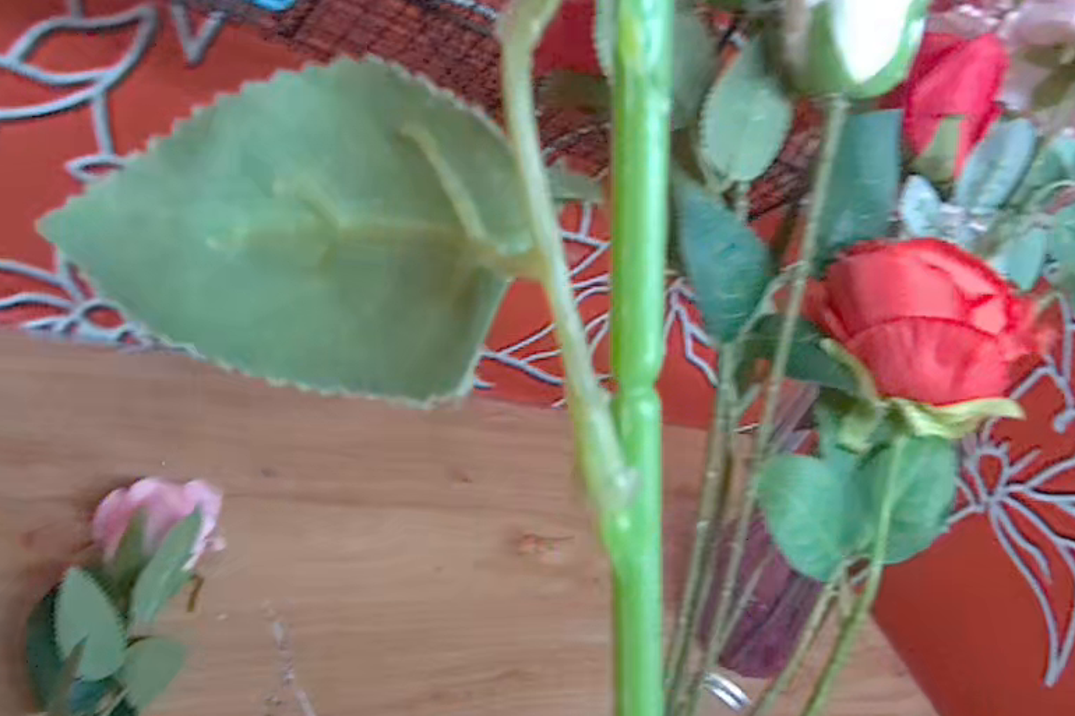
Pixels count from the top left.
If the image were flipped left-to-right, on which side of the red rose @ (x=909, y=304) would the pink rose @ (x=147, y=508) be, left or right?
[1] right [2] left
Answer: 1
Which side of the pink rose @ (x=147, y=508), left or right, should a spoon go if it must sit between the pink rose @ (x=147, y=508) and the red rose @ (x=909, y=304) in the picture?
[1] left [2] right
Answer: 2
